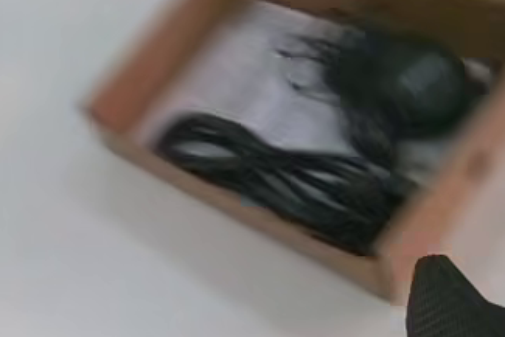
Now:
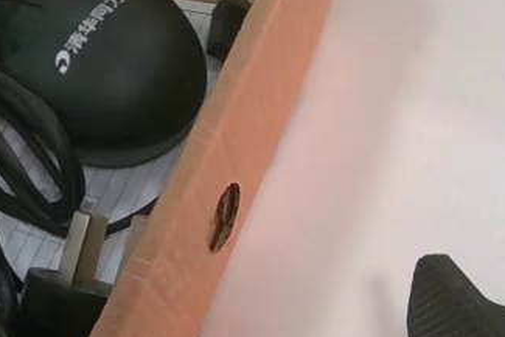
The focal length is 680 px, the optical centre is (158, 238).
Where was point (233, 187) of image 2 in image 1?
[470, 143]
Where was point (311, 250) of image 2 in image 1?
[502, 182]
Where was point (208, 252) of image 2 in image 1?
[453, 170]
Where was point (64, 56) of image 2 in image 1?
[395, 74]
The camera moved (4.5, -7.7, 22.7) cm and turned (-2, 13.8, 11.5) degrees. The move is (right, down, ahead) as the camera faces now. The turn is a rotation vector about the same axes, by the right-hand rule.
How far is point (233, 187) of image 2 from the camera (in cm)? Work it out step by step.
Match in image 1: (470, 143)
Lens distortion: small
Corrected for the turn = (470, 143) rotated by (2, -13.8, -11.5) degrees = (266, 86)
Disparity in y = 86 − 187 = -101 px
Pixels from centre = 86 − 238 = -152 px
Depth = (focal length × move down − pixels from centre × move ahead) ÷ disparity = (680 × (-7.7) − (-152) × 22.7) ÷ (-101) = (-5236 − (-3450.4)) ÷ (-101) = -1785.6 ÷ (-101) = 17.7 cm
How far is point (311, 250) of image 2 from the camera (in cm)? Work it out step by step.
Match in image 1: (502, 182)
Lens distortion: small
Corrected for the turn = (502, 182) rotated by (2, -13.8, -11.5) degrees = (299, 117)
Disparity in y = 117 − 250 = -133 px
Pixels from centre = 117 − 238 = -121 px
Depth = (focal length × move down − pixels from centre × move ahead) ÷ disparity = (680 × (-7.7) − (-121) × 22.7) ÷ (-133) = (-5236 − (-2746.7)) ÷ (-133) = -2489.3 ÷ (-133) = 18.7 cm
